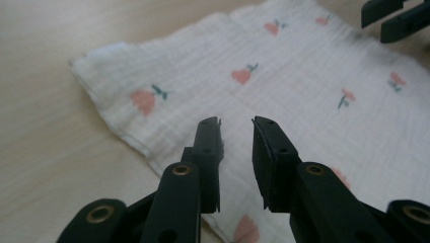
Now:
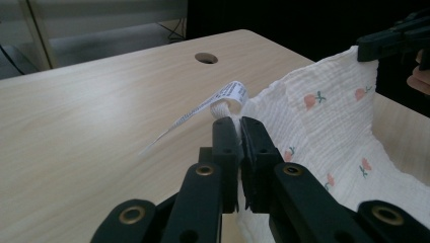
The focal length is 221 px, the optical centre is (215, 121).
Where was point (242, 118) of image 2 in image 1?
on the gripper
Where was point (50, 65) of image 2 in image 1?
out of view
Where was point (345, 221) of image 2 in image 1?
on the gripper
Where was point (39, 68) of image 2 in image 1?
out of view
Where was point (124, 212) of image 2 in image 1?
on the gripper
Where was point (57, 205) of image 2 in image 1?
out of view
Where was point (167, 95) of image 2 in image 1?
out of view
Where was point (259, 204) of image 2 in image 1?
on the gripper
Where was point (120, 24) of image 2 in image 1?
out of view
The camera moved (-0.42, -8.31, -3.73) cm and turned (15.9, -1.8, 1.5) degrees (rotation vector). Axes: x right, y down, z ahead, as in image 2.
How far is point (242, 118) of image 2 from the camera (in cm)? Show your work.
Match in image 1: it moves with the camera, so can't triangulate
Estimated depth ≈ 10.2 cm
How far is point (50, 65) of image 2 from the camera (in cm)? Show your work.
Match in image 1: out of view, so can't triangulate
Estimated depth ≈ 125.4 cm
